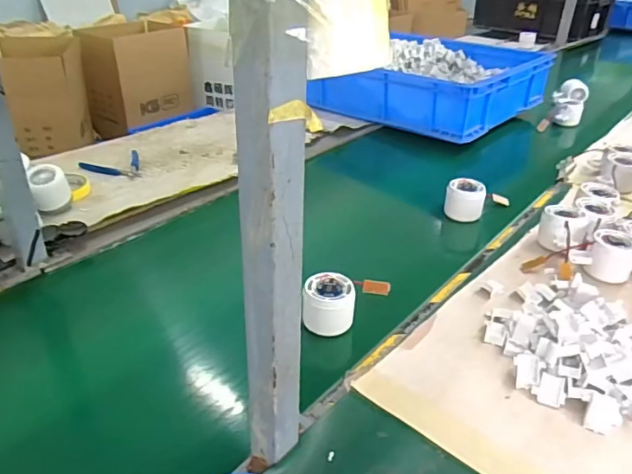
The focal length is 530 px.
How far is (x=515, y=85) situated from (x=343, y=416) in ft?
3.111

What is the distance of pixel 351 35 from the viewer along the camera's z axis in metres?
0.300

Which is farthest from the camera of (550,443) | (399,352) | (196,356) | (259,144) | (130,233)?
(196,356)

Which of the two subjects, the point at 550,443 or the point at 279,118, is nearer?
the point at 279,118

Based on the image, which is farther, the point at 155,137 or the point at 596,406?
the point at 155,137

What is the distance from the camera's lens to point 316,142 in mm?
1087

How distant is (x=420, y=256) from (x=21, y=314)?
74.4 centimetres

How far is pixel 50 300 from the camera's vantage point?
70.2 centimetres

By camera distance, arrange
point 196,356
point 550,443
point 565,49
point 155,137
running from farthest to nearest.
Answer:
point 565,49, point 155,137, point 196,356, point 550,443

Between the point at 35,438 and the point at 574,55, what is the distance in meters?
2.332

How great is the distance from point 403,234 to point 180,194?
506mm

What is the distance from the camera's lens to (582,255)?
27.18 inches

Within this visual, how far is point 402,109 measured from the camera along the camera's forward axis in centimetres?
112.5

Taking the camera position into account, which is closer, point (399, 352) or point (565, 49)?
point (399, 352)

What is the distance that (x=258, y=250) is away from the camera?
1.093 feet

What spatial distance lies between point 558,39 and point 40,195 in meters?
1.991

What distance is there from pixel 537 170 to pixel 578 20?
114.5 centimetres

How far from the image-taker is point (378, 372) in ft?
1.733

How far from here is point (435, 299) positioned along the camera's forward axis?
640mm

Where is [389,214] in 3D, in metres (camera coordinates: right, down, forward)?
(0.159, -0.050, 1.148)

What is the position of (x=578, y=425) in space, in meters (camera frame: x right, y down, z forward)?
(0.242, 0.173, 0.489)

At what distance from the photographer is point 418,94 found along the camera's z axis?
1081mm

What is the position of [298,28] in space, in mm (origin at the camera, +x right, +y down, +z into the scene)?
(-9, -107, 272)
